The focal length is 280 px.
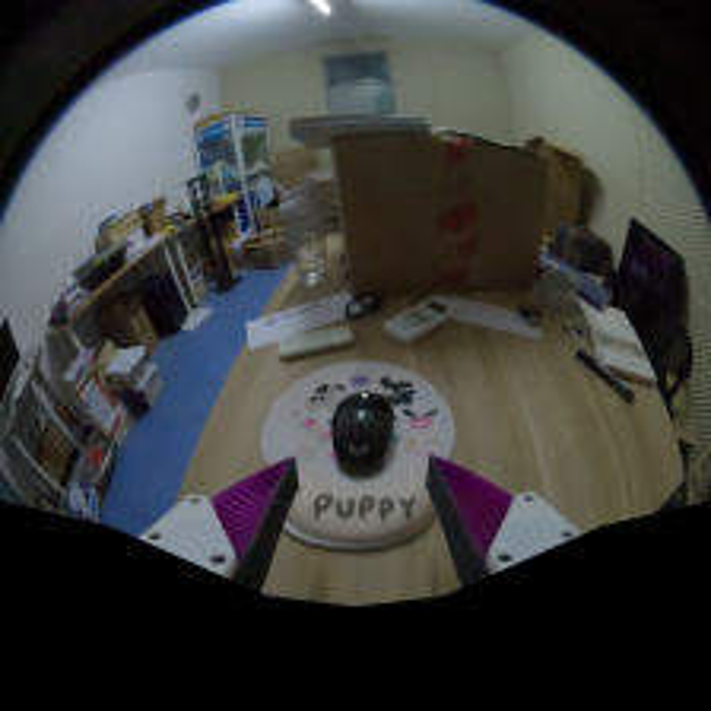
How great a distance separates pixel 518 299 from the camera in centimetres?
50.3

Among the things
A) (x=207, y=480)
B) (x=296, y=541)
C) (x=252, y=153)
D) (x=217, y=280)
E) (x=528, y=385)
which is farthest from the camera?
(x=252, y=153)

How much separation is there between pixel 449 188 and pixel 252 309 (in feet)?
6.213

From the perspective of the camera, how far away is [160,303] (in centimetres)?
173.1

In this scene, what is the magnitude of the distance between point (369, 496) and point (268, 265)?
2.736 metres

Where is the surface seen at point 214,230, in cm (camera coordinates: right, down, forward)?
(-135.7, -119.5, 221.2)

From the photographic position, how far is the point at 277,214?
2.707 meters

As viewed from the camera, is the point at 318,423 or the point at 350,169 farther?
the point at 350,169

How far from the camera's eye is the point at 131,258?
1411 millimetres

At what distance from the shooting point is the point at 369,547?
0.211 metres

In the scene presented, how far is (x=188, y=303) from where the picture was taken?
7.064ft

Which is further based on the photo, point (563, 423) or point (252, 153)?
point (252, 153)

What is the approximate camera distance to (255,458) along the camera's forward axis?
0.300 m

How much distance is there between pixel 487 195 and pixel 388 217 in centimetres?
18.8

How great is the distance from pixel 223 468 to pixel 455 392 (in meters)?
0.311

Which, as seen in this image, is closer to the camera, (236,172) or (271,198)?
(236,172)

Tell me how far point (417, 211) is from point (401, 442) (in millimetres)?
368

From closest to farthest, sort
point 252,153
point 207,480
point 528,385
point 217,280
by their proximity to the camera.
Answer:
point 207,480
point 528,385
point 217,280
point 252,153

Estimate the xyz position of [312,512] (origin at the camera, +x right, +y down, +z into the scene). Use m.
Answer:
(-0.041, 0.148, 0.229)

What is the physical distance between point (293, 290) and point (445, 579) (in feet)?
1.973

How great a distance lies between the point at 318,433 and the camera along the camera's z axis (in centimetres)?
31.7

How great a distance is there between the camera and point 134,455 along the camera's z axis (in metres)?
1.059

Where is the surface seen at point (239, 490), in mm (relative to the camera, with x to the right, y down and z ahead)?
(-54, 63, 110)
